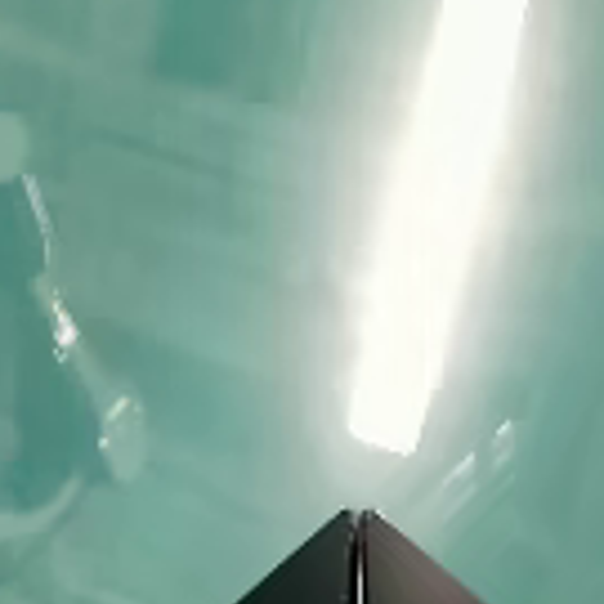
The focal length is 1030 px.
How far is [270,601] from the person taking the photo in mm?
150

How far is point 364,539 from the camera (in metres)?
0.177

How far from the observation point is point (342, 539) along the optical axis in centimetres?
17.7

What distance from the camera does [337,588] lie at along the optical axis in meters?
0.157
